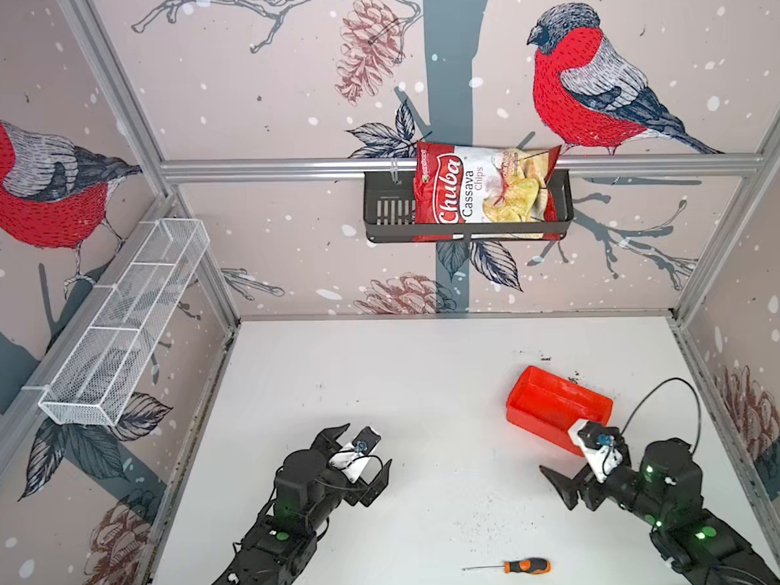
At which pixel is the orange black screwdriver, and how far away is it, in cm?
(532, 565), 81.5 cm
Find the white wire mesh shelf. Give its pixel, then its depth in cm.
(92, 381), 71.3 cm
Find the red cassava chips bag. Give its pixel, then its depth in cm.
(454, 184), 89.2 cm
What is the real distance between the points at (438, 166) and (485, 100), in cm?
15.3
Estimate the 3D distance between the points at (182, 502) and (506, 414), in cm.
67.8
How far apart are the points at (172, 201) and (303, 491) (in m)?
0.701
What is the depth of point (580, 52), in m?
0.827
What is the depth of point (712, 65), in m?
0.835
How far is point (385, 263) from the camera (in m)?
1.168
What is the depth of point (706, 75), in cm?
84.1
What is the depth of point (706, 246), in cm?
110.9
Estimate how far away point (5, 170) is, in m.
0.635
